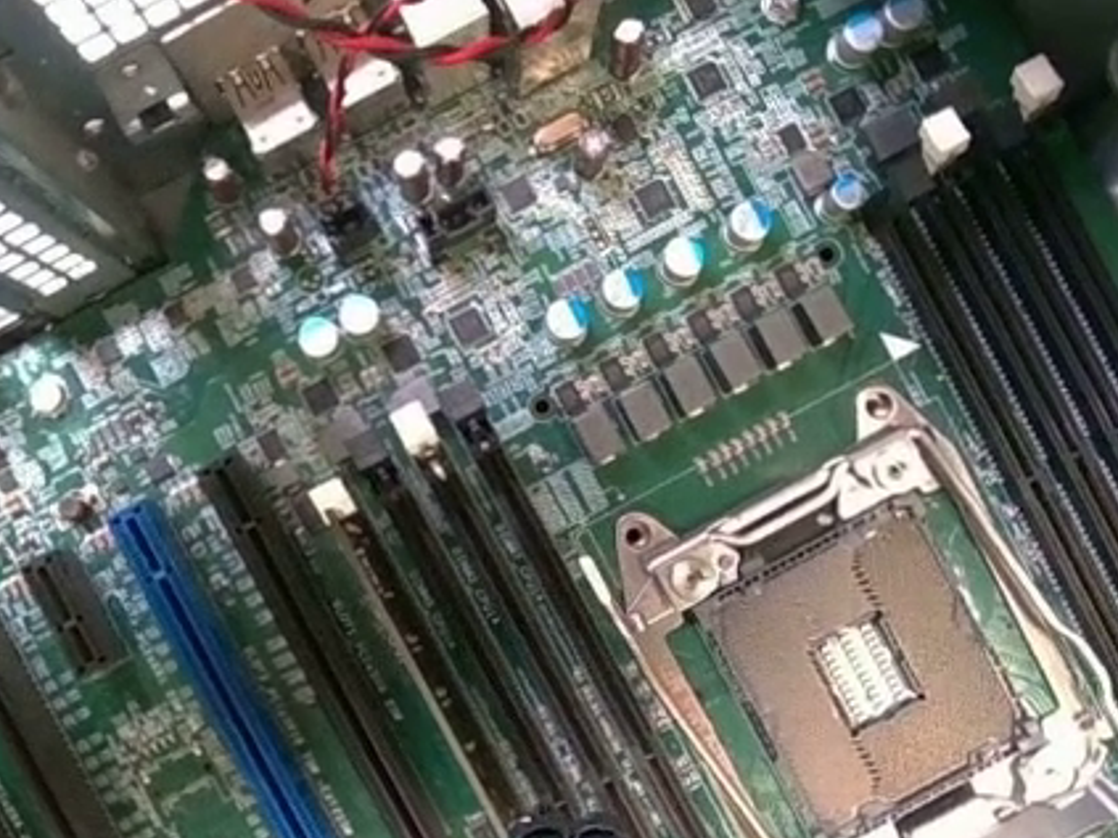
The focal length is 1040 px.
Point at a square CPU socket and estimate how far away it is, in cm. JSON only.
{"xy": [849, 643], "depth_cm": 21.4}
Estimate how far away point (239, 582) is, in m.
0.215
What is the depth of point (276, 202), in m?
0.213
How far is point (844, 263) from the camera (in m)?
0.213
